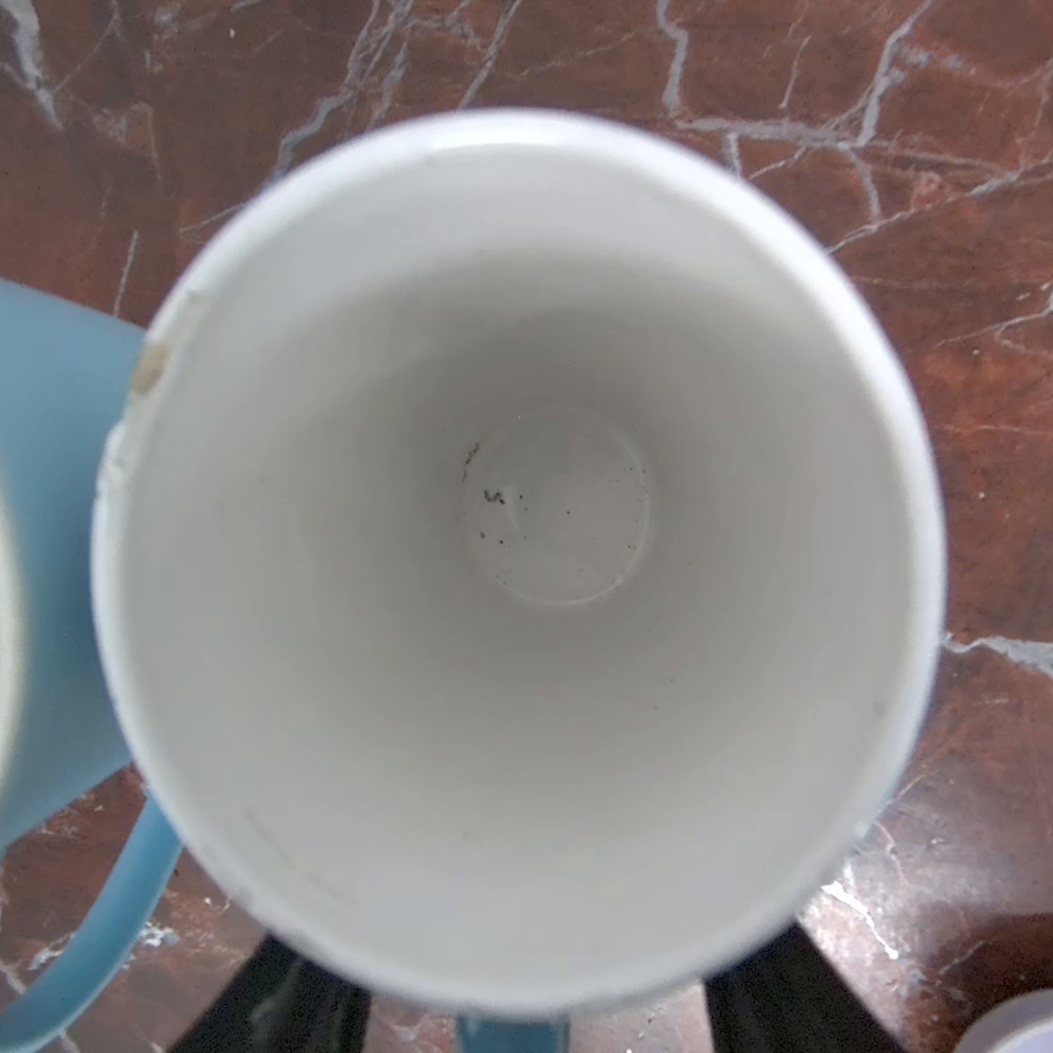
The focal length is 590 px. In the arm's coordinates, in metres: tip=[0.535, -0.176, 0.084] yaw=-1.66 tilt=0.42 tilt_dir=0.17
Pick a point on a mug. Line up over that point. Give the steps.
Mug: pixel (519, 510)
Where the gripper would land: (559, 703)
Error right in the picture ~ -0.009 m
Error up in the picture ~ 0.050 m
Picture right, in the arm's axes = (cos(yaw), sin(yaw)) = (cos(-1.66), sin(-1.66)) = (-0.089, -0.996)
Picture up, in the arm's axes = (-sin(yaw), cos(yaw)) = (0.996, -0.089)
Move = error right * picture right + error up * picture up = -0.009 * (-0.089, -0.996) + 0.050 * (0.996, -0.089) = (0.051, 0.005) m
Goal = tip + move = (0.535, -0.176) + (0.051, 0.005) = (0.586, -0.171) m
Distance to move = sqrt(0.051**2 + 0.005**2) = 0.051 m
Lined up already (within 0.02 m)? 0.051 >= 0.02, so no
